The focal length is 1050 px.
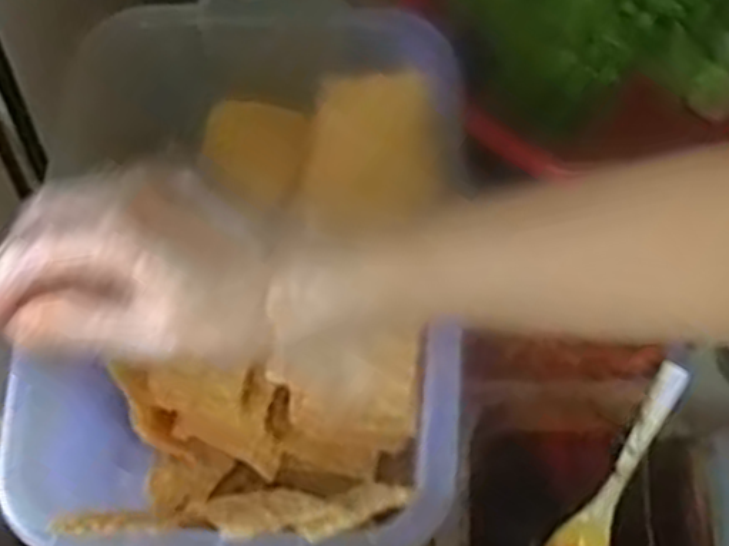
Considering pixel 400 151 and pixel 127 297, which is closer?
pixel 127 297

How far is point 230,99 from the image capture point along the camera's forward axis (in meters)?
0.636

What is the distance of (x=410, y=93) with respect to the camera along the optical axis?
1.968ft

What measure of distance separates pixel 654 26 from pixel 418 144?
192 mm

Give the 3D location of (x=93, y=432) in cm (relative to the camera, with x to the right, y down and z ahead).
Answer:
(-15.9, 9.5, 62.8)

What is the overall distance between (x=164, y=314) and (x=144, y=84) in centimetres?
26.7

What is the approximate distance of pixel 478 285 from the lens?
0.383 meters

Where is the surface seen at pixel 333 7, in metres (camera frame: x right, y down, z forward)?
(-0.017, -0.150, 0.607)

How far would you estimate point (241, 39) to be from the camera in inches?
24.39

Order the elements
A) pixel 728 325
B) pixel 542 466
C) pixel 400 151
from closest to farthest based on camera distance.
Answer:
pixel 728 325 → pixel 400 151 → pixel 542 466

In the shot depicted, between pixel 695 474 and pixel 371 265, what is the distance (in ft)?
1.091

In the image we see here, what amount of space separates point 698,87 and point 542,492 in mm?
286

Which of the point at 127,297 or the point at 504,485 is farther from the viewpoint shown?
the point at 504,485

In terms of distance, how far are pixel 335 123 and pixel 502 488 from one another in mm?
253

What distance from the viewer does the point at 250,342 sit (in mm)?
400

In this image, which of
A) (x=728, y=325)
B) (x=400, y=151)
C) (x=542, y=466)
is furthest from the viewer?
(x=542, y=466)

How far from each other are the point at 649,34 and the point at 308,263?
1.276 feet

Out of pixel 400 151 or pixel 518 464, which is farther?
pixel 518 464

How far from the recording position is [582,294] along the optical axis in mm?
378

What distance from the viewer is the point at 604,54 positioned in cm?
68.9

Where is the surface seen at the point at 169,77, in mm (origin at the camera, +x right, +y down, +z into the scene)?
(-113, -113, 625)

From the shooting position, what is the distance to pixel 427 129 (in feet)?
1.969

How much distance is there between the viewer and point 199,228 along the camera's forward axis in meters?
0.385
